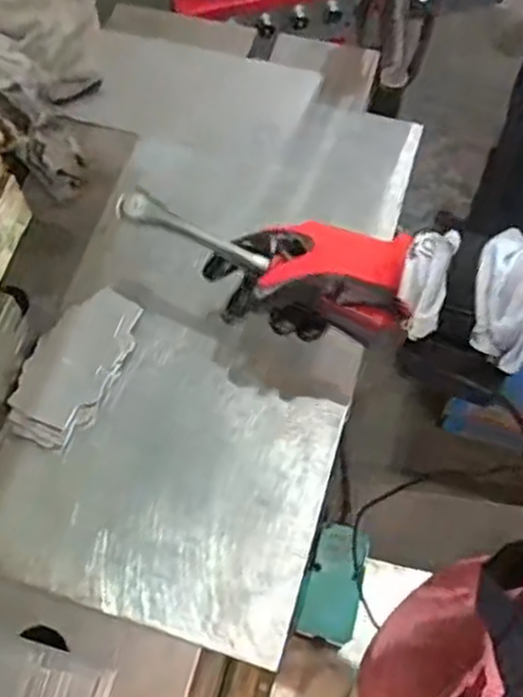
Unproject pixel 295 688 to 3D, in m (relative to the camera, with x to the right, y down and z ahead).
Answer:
(0.057, 0.580, 1.283)

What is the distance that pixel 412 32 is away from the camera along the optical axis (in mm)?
876

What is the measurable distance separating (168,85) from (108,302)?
265 millimetres

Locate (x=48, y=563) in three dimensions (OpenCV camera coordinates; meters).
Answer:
(-0.159, 0.161, 0.557)

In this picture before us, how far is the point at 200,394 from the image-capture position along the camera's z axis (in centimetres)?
61.1

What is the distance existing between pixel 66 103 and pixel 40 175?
89 mm

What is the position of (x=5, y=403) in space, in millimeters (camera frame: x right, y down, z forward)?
(-203, 44, 590)

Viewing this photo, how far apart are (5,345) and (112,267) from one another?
11.9 centimetres

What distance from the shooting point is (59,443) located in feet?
1.906

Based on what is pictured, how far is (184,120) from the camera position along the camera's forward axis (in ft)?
2.424

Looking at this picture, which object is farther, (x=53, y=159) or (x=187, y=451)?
(x=53, y=159)

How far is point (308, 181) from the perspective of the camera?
0.711m

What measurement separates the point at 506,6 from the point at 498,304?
1.262 metres

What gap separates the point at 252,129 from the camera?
28.76 inches

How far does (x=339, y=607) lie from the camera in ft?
3.973

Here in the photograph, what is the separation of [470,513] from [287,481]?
109.6 centimetres

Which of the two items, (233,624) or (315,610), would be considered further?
(315,610)

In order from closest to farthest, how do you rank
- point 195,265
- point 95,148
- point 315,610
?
point 195,265 < point 95,148 < point 315,610

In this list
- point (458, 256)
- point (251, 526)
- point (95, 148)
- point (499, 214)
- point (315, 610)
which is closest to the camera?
point (458, 256)

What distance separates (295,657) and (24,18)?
106.6cm

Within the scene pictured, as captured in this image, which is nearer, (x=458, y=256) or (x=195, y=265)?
(x=458, y=256)

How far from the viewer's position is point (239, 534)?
55.9 cm

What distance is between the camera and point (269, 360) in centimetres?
61.9
